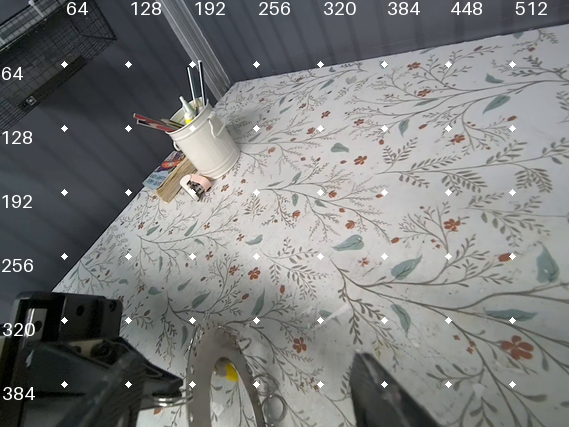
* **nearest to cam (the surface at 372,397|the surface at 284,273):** the surface at 372,397
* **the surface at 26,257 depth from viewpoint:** 573 millimetres
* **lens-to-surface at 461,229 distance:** 295 millimetres
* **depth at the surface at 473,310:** 252 millimetres
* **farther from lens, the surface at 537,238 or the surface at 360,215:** the surface at 360,215
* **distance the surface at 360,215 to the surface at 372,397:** 280 millimetres
